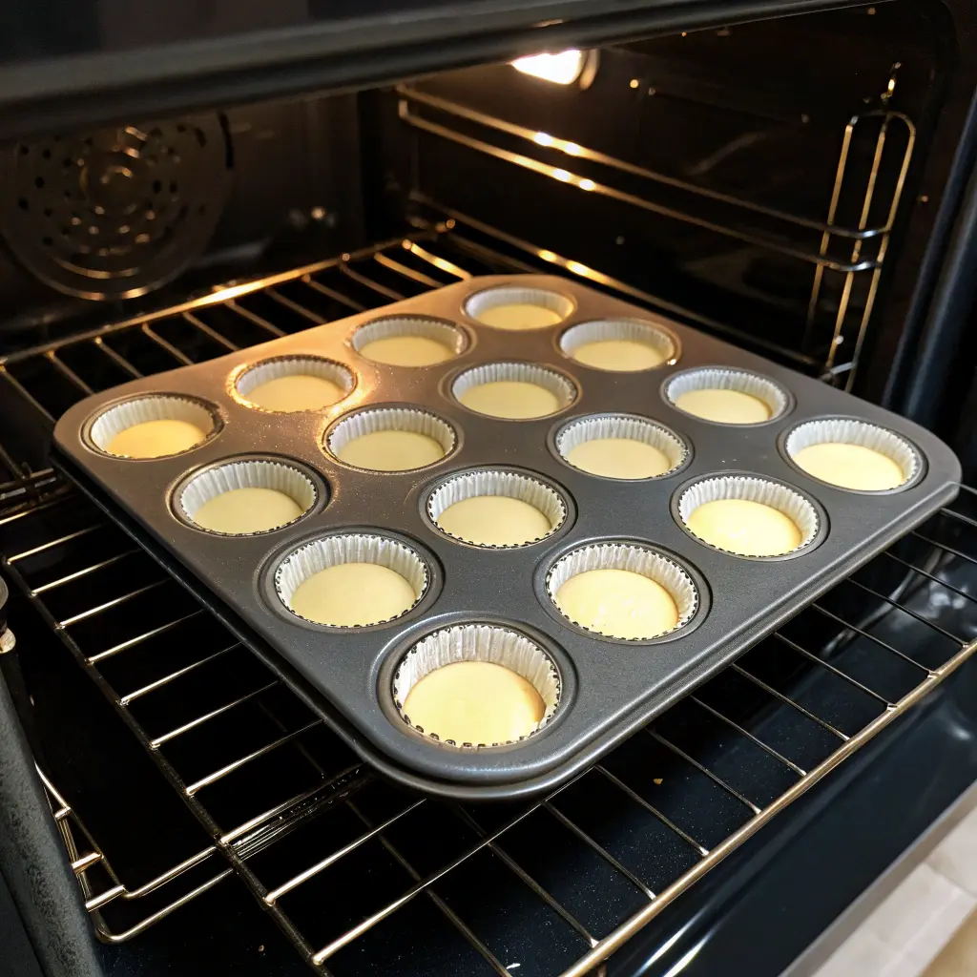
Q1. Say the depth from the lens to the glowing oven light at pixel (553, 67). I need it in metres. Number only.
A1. 0.910

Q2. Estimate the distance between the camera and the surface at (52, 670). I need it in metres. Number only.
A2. 0.718

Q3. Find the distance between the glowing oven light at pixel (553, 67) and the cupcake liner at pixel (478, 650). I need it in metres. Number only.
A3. 0.409

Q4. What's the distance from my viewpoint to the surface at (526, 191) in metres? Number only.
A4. 0.986

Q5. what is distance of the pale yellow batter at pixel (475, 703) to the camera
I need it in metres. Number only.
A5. 0.665

